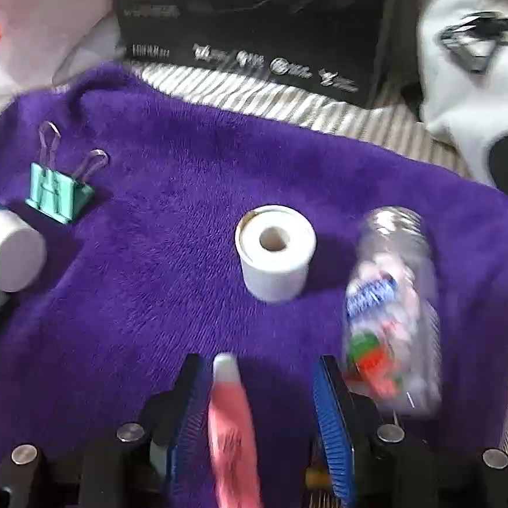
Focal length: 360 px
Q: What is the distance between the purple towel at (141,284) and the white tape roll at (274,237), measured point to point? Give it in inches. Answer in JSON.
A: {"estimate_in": 2.6}
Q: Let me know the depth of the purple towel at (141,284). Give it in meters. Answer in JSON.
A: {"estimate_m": 0.159}
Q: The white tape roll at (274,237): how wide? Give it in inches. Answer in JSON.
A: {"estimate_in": 1.1}
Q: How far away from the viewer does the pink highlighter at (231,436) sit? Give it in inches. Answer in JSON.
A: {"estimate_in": 4.7}
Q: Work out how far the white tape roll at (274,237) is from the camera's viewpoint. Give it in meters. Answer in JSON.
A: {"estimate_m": 0.139}
